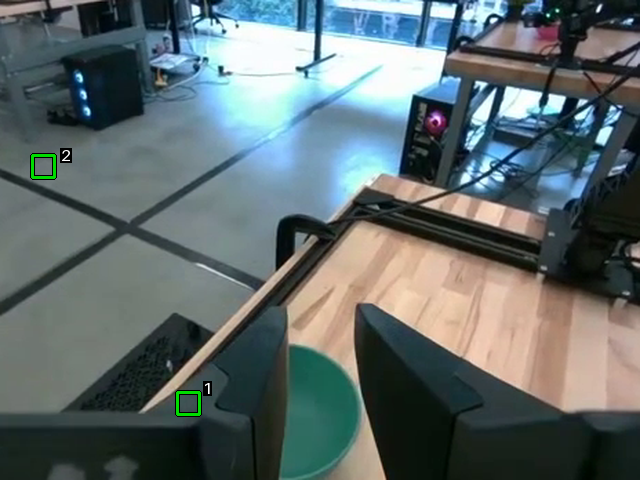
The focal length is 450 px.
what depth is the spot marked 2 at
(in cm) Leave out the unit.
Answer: 260.6
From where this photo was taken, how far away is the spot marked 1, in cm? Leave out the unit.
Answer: 5.9
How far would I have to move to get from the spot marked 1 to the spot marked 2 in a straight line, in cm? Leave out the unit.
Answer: 309.7
